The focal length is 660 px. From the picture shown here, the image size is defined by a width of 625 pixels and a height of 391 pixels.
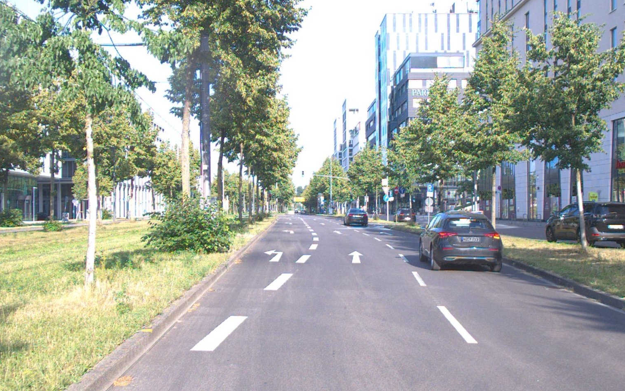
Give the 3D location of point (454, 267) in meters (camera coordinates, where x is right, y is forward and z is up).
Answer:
(3.40, 15.79, -1.63)

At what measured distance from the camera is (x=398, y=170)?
49.2 m

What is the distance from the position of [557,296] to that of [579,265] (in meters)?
3.83

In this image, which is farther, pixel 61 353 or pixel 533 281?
pixel 533 281

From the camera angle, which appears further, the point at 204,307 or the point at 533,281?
the point at 533,281

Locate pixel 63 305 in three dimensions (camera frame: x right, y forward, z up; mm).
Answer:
(-3385, 8988, -1417)

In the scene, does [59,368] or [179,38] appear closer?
[59,368]

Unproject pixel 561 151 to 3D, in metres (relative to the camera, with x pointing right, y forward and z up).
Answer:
(7.20, 19.22, 1.19)

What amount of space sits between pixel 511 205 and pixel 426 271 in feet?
172

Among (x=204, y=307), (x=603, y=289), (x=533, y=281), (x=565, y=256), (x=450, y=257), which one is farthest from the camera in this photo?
(x=565, y=256)

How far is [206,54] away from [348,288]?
11.7 m

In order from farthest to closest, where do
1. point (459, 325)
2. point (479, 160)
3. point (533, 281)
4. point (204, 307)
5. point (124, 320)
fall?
point (479, 160) > point (533, 281) > point (204, 307) > point (459, 325) > point (124, 320)

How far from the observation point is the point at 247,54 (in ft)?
67.7

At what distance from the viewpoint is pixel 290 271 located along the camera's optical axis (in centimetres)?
1609

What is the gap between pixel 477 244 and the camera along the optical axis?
52.7 ft

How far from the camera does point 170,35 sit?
9.29 metres

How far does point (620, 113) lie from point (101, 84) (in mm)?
42631

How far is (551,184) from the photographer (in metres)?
55.9

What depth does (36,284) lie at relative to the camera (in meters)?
12.5

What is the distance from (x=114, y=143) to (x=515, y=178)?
37910 mm

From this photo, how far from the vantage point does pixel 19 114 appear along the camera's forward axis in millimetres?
31051

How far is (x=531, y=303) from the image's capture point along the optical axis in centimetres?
1124

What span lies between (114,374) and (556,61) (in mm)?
17805
